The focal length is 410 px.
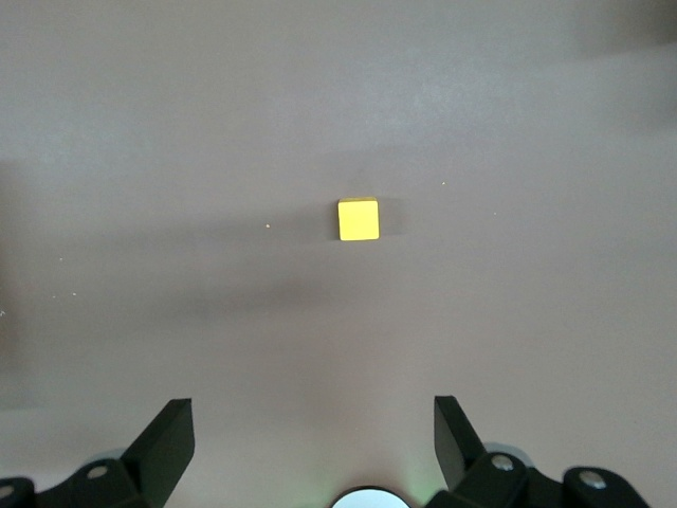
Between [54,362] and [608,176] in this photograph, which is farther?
[54,362]

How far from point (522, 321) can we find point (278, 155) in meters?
0.419

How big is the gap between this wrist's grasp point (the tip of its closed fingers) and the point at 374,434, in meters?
0.542

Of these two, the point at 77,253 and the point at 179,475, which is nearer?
the point at 179,475

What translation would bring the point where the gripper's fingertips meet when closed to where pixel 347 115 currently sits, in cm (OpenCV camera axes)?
(1.9, -24.2, 36.9)

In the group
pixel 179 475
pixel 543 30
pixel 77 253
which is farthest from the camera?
pixel 77 253

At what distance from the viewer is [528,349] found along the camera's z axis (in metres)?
0.604

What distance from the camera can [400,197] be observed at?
1.825 ft

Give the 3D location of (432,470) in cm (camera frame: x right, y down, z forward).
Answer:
(14.9, 35.1, 66.5)

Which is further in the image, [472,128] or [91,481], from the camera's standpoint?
[472,128]

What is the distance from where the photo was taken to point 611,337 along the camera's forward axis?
0.593 meters

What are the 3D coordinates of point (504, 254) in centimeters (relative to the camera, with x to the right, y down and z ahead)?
(22.7, -0.2, 57.0)

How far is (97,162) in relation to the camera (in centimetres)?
56.1

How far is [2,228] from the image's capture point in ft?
1.938

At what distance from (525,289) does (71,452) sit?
2.562ft

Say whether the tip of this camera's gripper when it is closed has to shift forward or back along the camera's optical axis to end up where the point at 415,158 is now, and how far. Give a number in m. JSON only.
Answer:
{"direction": "forward", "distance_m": 0.379}

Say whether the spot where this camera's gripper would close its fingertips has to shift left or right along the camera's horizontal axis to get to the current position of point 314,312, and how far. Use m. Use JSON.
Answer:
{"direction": "left", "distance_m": 0.028}

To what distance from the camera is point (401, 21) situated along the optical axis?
0.502 m

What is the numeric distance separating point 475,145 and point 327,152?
19.5 cm

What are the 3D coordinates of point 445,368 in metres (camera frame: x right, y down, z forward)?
(0.158, 0.171, 0.618)

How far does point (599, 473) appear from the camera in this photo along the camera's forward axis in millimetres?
95

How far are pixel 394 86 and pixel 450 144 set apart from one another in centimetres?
10.4

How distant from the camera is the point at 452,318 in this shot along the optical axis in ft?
1.956

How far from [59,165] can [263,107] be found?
0.300m

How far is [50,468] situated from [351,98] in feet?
2.572

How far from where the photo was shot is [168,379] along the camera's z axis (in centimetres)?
64.3

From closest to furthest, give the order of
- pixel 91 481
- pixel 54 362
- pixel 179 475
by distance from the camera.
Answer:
pixel 91 481
pixel 179 475
pixel 54 362
